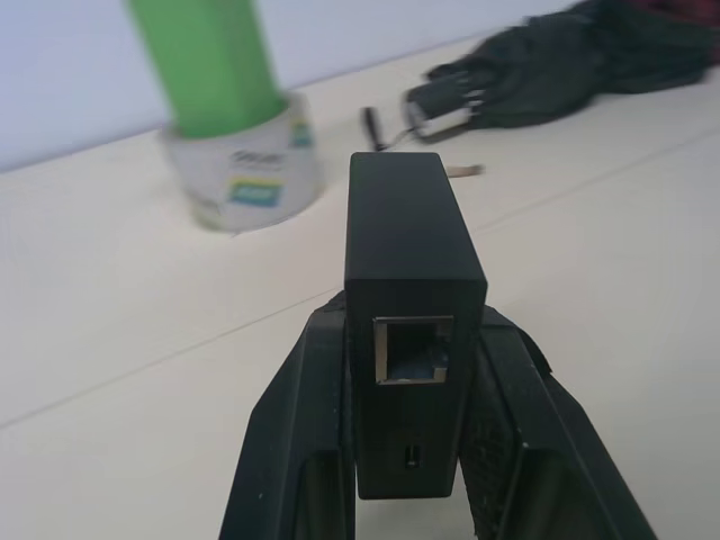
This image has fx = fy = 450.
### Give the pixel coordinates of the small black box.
(413, 336)

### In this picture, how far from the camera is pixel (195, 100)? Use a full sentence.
The range from the camera to pixel (195, 100) is 26.0 cm.

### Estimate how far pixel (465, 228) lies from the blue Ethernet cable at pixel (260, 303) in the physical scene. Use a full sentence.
No blue Ethernet cable in view, so I can't say.

